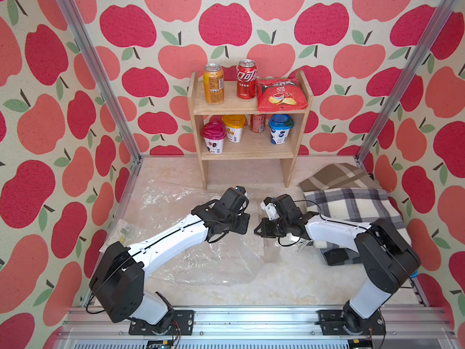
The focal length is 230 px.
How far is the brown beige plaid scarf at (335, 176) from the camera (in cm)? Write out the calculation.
Endpoints: (302, 179), (368, 174)
Physical span ≈ 29.9 cm
Apparent span = √((368 - 302)² + (179 - 174)²) = 66 px
Depth = focal length · physical span / apparent span = 230 · 29.9 / 66 = 104.2 cm
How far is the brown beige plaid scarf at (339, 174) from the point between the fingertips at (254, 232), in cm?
50.7
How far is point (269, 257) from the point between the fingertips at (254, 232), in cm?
11.1
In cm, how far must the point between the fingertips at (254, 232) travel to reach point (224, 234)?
21.4
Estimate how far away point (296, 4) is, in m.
0.781
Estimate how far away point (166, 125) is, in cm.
113.2
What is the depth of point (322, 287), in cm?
82.8
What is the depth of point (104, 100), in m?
0.987
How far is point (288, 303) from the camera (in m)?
0.794
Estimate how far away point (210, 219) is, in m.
0.583
